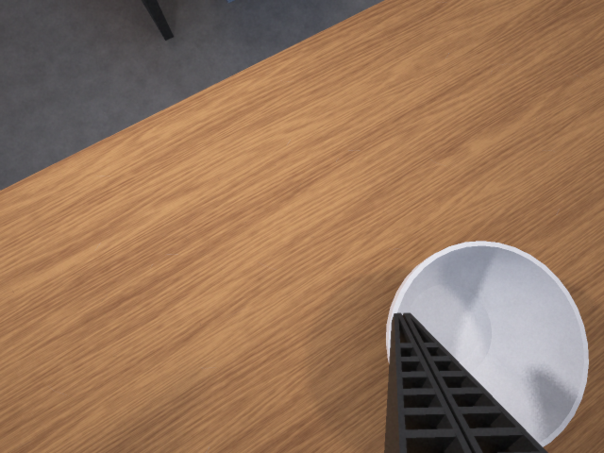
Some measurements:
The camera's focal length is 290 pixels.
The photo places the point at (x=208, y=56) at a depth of 1140 mm.
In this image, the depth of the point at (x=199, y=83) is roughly 1121 mm.
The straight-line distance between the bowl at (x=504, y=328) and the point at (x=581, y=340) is 42 mm.
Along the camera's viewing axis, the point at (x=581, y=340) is 173 mm out.
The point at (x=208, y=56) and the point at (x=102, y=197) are 1160 mm apart.
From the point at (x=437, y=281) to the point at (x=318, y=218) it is 100 mm.
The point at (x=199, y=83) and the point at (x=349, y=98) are 1088 mm apart.
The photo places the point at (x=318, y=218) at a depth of 221 mm.
